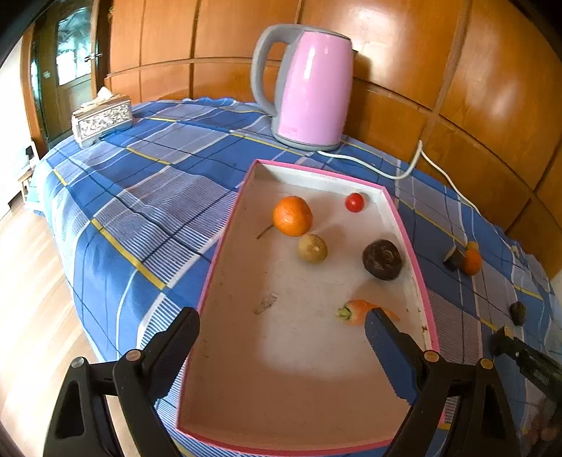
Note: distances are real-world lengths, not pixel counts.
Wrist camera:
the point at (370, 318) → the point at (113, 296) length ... 22.4 cm.
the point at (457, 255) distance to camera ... 23.6 cm.
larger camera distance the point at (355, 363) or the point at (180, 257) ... The point at (180, 257).
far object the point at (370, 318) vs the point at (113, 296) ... The point at (113, 296).
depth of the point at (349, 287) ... 19.6 cm.
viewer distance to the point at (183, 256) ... 19.5 cm.
